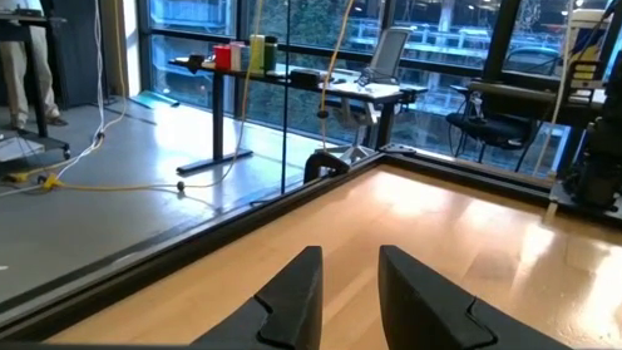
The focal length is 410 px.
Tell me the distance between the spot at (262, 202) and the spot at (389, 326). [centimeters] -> around 45 centimeters
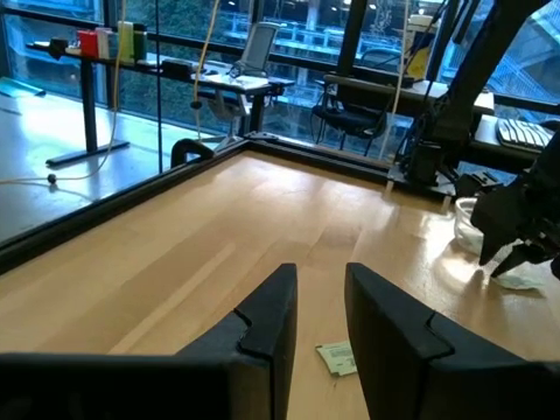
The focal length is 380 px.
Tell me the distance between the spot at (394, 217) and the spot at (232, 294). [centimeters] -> around 33 centimeters
